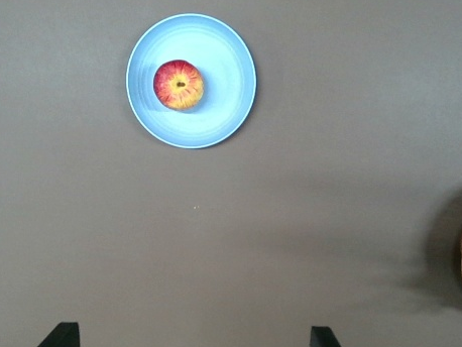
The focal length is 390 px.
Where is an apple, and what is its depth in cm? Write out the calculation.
Position in the image: (178, 78)
Edges: (153, 85), (203, 85)
Size in pixels = 203 − 153 = 50 px
Actual size ≈ 7.1 cm
Distance from the camera = focal length × actual size ÷ size in pixels = 390 × 7.1 ÷ 50 = 55.4 cm
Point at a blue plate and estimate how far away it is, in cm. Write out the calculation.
Position in the image: (198, 39)
Edges: (191, 14), (191, 147)
Size in pixels = 147 − 14 = 133 px
Actual size ≈ 19.9 cm
Distance from the camera = focal length × actual size ÷ size in pixels = 390 × 19.9 ÷ 133 = 58.4 cm
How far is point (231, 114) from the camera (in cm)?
61.5
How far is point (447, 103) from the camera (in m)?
0.618
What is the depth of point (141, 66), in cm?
60.1
